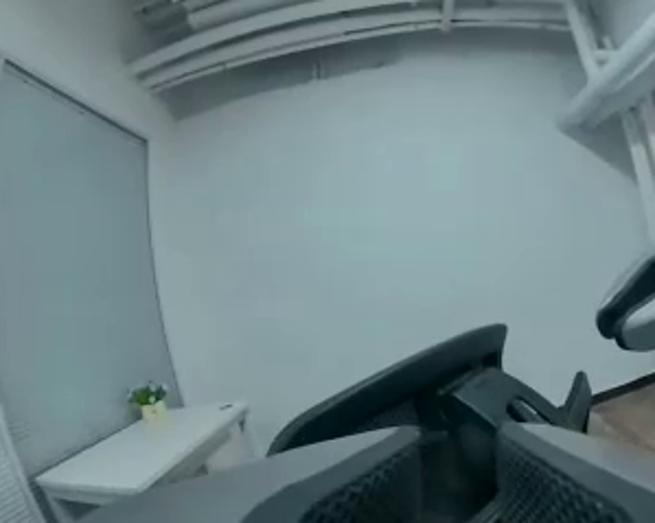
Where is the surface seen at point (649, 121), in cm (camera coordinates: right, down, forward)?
(179.3, -91.1, 124.2)

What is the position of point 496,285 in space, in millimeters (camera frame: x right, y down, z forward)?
(1042, 151, 1886)

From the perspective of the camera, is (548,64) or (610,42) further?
(548,64)

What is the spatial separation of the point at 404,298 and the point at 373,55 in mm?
1689

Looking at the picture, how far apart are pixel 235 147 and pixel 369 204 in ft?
3.29

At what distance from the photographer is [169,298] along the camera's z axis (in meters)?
2.31

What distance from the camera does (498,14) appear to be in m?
1.61

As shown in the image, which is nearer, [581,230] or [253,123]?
[581,230]

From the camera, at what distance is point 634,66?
3.496 ft

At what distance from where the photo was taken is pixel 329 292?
2.12 m

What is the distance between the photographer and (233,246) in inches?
89.67

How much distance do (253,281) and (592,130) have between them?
259.0 cm

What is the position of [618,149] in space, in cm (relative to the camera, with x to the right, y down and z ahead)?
(202.1, -89.0, 170.2)

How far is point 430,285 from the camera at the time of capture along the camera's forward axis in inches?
78.01

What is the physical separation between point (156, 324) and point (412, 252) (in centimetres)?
165.5

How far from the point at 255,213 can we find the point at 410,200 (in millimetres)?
1002

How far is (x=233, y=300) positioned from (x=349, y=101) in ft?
4.90

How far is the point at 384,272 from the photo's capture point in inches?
80.67

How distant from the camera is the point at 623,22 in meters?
1.30

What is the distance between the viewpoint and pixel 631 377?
5.299 ft
